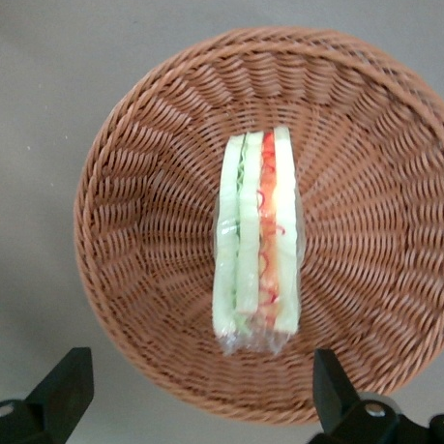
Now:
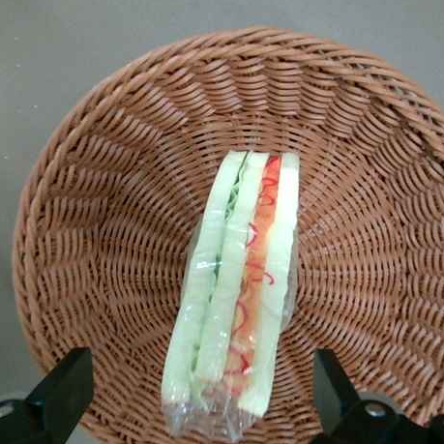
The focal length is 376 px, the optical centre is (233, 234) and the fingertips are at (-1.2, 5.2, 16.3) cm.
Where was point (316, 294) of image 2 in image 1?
[329, 241]
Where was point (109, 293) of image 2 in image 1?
[158, 277]
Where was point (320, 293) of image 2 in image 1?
[333, 240]
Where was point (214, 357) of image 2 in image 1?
[248, 293]
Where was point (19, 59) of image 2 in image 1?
[46, 102]
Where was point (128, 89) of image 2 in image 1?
[138, 106]
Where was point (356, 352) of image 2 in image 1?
[375, 285]
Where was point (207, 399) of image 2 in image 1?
[249, 327]
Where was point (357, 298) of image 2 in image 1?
[366, 238]
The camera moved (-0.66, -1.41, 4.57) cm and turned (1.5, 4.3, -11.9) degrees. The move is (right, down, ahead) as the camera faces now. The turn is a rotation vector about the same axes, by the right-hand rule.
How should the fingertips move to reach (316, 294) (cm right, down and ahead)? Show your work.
In image 1: (329, 241)
Lens distortion: small
Without the rotation = (329, 241) rotated by (-1.5, -4.3, 11.9) degrees = (295, 267)
Parallax in y = 267 - 294 = -27 px
Pixels from centre = 267 - 234 = 33 px
Depth = (focal length · move down - pixels from centre · move ahead) / parallax = (376 · (-1.41) - 33 · 4.57) / (-27) = (-530.16 - 150.81) / (-27) = -680.97 / (-27) = 25.2 cm
Right of the camera = (x - centre x) · depth / focal length = (316 - 233) · 25.2 / 376 = 5.6 cm
Down from the camera = (y - centre y) · depth / focal length = (294 - 234) · 25.2 / 376 = 4.0 cm
From the fingertips = (right, down, depth) - fingertips = (5.6, 4.0, 25.2) - (-1.2, 5.2, 16.3) = (6.8, -1.2, 8.9) cm
Between the fingers? no
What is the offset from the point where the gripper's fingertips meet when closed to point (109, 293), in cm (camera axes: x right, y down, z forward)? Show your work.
In image 1: (158, 277)
Lens distortion: small
Without the rotation = (158, 277) rotated by (-1.5, -4.3, 11.9) degrees = (120, 268)
Parallax in y = 268 - 293 = -25 px
Pixels from centre = 268 - 234 = 34 px
Depth = (focal length · move down - pixels from centre · move ahead) / parallax = (376 · (-1.41) - 34 · 4.57) / (-25) = (-530.16 - 155.38) / (-25) = -685.54 / (-25) = 27.4 cm
Right of the camera = (x - centre x) · depth / focal length = (109 - 233) · 27.4 / 376 = -9.0 cm
Down from the camera = (y - centre y) · depth / focal length = (293 - 234) · 27.4 / 376 = 4.3 cm
From the fingertips = (right, down, depth) - fingertips = (-9.0, 4.3, 27.4) - (-1.2, 5.2, 16.3) = (-7.8, -0.9, 11.1) cm
Between the fingers? no
